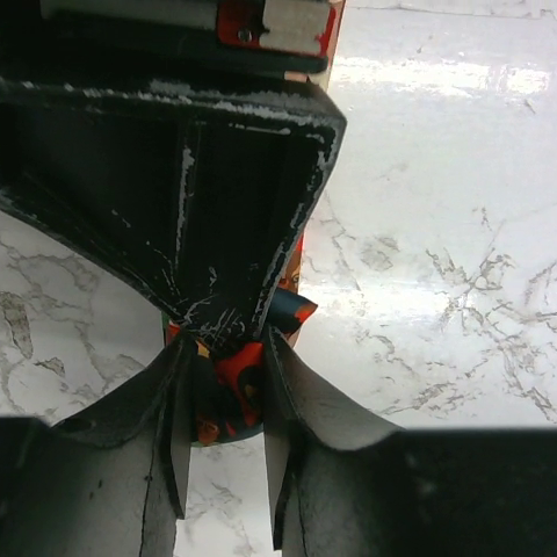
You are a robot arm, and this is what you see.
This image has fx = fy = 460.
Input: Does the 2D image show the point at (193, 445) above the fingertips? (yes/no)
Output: No
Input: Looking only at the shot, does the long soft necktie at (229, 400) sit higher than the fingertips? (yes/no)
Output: No
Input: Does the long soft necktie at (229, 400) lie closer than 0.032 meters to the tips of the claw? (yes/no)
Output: Yes
